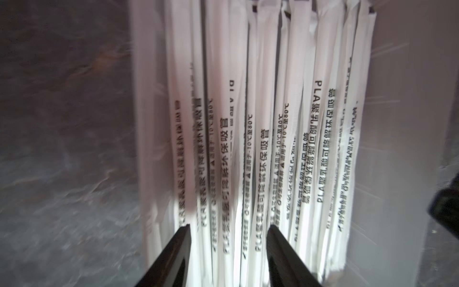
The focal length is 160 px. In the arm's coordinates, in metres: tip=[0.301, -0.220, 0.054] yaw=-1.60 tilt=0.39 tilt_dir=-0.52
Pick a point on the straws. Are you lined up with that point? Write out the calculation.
Straws: at (260, 124)
Where the gripper would land: (220, 208)
Error right in the picture ~ 0.029 m
Error up in the picture ~ 0.060 m
Picture right, in the arm's axes = (cos(yaw), sin(yaw)) = (cos(-1.60), sin(-1.60)) = (-0.029, -1.000)
Picture up, in the arm's axes = (-sin(yaw), cos(yaw)) = (1.000, -0.029)
Move = error right * picture right + error up * picture up = 0.029 * (-0.029, -1.000) + 0.060 * (1.000, -0.029) = (0.059, -0.031) m
Target = tip + move = (0.301, -0.220) + (0.059, -0.031) = (0.360, -0.251) m
Length of the move = sqrt(0.059**2 + (-0.031)**2) = 0.067 m
Lined up (within 0.02 m)? 0.067 >= 0.02, so no
